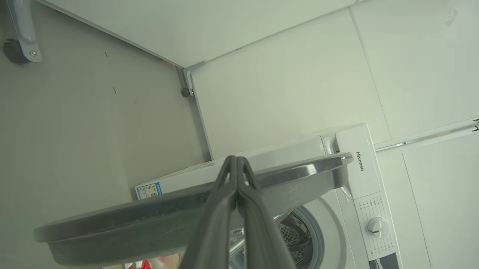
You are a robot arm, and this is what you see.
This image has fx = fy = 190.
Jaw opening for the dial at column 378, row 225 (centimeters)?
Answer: 5.6
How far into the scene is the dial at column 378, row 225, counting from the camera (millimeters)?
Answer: 461
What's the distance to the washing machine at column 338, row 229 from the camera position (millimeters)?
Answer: 506
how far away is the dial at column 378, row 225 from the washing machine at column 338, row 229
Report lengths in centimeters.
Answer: 9.8
